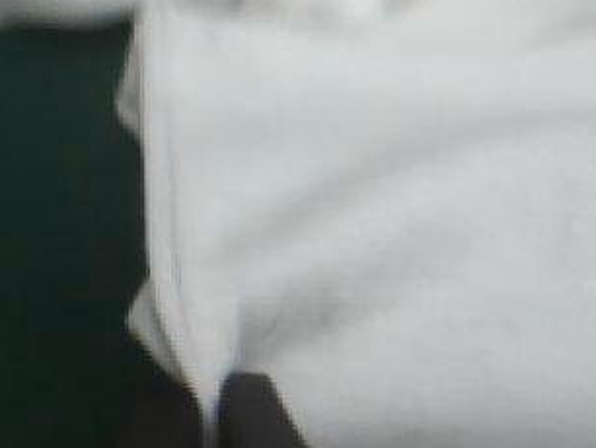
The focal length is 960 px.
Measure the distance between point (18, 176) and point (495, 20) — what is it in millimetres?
113

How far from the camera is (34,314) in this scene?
0.21 meters

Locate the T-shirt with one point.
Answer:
[487, 258]

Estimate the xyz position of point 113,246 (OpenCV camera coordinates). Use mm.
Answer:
(-42, 5, 217)

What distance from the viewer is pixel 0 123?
217 mm

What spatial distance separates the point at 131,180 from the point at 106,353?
40 millimetres

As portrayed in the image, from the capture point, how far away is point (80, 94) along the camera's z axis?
0.22 m

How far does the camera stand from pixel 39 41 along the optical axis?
0.718 ft

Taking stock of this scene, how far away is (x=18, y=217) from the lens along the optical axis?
0.22 m

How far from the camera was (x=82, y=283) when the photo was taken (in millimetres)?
216

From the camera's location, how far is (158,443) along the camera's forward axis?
0.10 meters

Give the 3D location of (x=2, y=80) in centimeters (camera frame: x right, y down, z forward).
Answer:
(-6.8, -3.3, 21.8)

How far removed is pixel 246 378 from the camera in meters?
0.12
